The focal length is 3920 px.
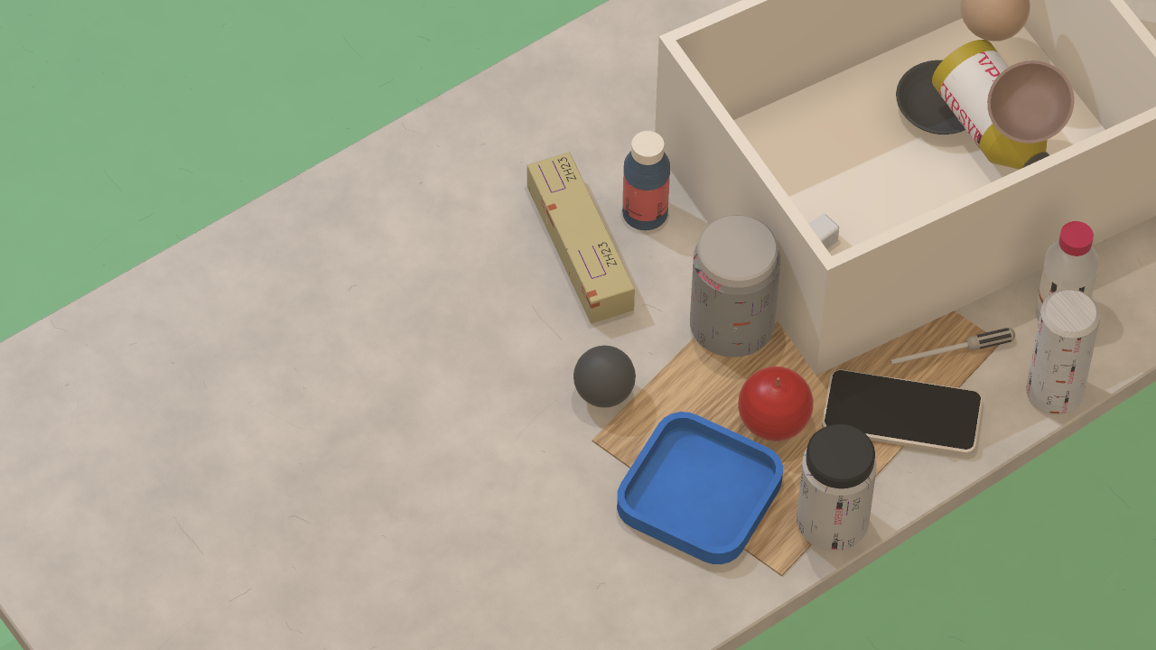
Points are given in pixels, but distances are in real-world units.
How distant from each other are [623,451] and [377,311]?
275mm

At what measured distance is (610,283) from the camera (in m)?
3.621

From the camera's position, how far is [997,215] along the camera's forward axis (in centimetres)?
355.0

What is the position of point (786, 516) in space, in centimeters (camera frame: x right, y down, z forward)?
(18.7, 17.3, 352.2)

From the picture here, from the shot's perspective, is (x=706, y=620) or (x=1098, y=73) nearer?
(x=706, y=620)

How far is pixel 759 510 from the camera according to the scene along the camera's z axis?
137.92 inches

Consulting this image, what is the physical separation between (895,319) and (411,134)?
51.1 centimetres

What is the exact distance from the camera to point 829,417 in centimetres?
357.2

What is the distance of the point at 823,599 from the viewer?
4259 millimetres

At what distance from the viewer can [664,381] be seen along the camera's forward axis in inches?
141.83

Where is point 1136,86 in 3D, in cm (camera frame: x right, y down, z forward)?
(52.3, -22.3, 366.4)

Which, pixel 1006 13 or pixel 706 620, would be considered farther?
pixel 1006 13

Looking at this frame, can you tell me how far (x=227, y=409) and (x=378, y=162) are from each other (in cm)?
31.1

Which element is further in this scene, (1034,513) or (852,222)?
(1034,513)

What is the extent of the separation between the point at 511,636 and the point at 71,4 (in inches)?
59.97

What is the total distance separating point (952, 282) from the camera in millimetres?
3604

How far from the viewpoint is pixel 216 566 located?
349.1cm
